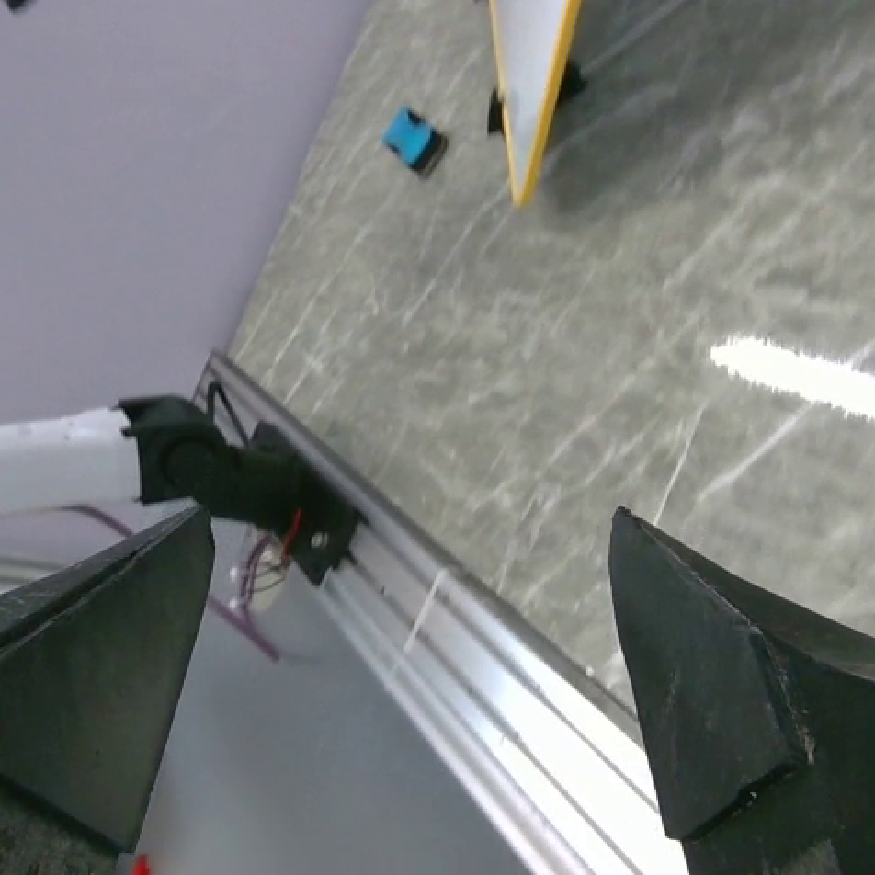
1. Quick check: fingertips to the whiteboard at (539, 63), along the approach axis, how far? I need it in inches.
12 inches.
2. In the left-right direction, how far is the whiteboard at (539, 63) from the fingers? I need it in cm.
Right by 6 centimeters.
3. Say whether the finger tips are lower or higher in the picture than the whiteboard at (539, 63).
Lower.
